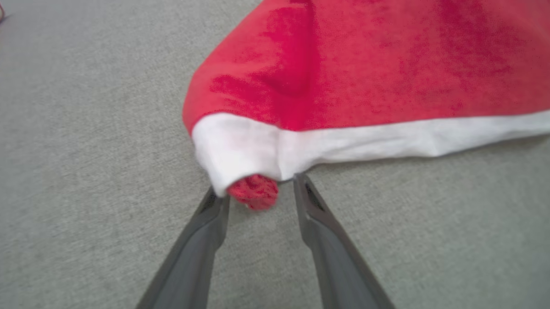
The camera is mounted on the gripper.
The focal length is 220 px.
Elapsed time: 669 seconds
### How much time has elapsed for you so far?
669 seconds

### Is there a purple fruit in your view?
No, I don't see any purple fruit.

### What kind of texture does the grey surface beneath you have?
Fine, woven-looking fabric texture

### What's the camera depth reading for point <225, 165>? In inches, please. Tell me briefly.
Its depth is about 3.4 in.

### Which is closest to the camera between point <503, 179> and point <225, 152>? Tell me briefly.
Looks like point <225, 152>.

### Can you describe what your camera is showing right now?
Two dark gripper fingers are reaching toward a red cloth item with a white border, with a small reddish lump at its edge, on a grey surface.

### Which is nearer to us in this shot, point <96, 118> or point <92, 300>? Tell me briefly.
point <92, 300>

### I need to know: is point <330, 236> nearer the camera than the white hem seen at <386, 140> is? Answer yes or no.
yes

